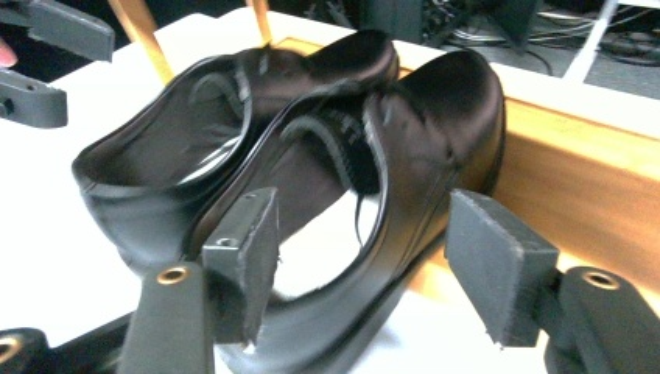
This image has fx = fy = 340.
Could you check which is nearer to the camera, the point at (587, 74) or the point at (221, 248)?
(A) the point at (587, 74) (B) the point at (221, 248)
B
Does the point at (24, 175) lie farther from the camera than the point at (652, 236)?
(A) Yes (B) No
A
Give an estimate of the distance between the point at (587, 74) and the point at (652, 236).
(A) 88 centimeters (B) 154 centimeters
B
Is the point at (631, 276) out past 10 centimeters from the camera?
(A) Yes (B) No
A
